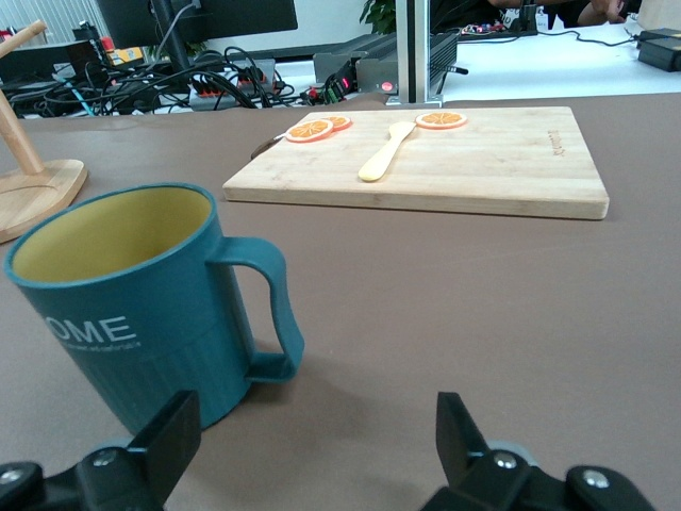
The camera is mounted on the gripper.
Query: left or right to line up w/ the cup near column 128, row 298?
Result: Going by the photo, left.
Query: Give the depth of the cup near column 128, row 298 relative to the camera. (in cm)
Result: That's 14.6 cm.
Query: Hand frame: the cup near column 128, row 298's up/down offset from the tool axis? (in cm)
Result: Looks like 5.0 cm up.
